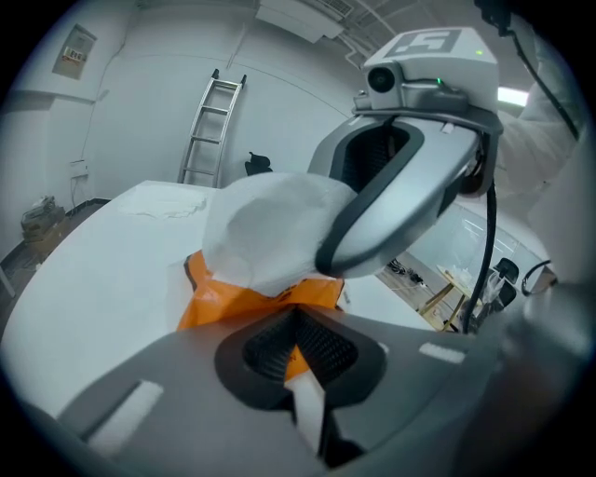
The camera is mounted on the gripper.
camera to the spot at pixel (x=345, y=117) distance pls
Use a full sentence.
Relative to the camera, the spot at pixel (x=345, y=117) sits at a depth of 1.58 m.
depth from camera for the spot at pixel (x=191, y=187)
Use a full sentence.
From the viewpoint of this photo, the spot at pixel (x=191, y=187) is 0.43 m away.
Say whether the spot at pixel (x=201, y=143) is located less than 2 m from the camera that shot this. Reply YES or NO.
YES.
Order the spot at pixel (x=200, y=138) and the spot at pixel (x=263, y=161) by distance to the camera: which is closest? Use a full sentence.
The spot at pixel (x=200, y=138) and the spot at pixel (x=263, y=161) differ in depth, and the closer of them is the spot at pixel (x=200, y=138).
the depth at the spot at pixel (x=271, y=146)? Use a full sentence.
In camera coordinates, the spot at pixel (x=271, y=146) has a depth of 1.52 m.
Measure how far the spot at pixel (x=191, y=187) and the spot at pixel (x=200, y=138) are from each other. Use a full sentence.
The segment joining the spot at pixel (x=191, y=187) and the spot at pixel (x=200, y=138) has a length of 1.20 m.
